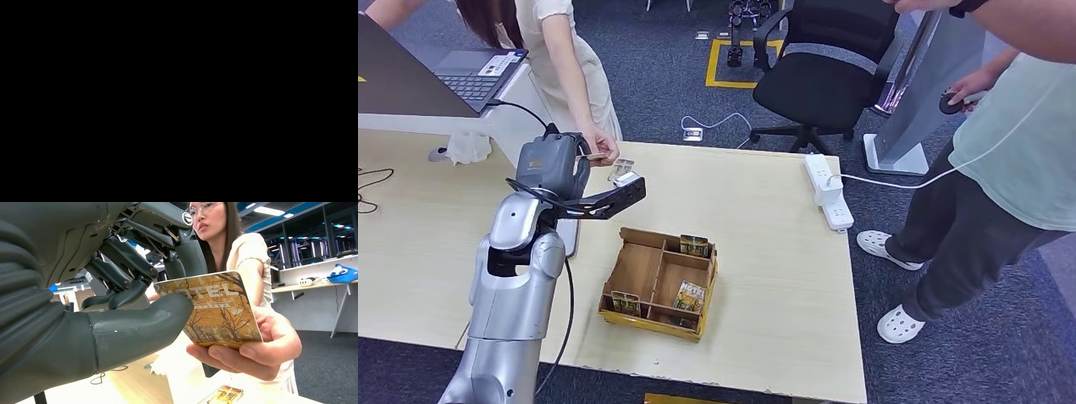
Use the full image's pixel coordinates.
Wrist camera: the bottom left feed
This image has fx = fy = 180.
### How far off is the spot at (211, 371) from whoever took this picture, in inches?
13.4 inches

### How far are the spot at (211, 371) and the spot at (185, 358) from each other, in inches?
3.8 inches

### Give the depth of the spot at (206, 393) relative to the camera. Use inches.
17.9 inches

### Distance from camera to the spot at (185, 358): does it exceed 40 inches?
nope

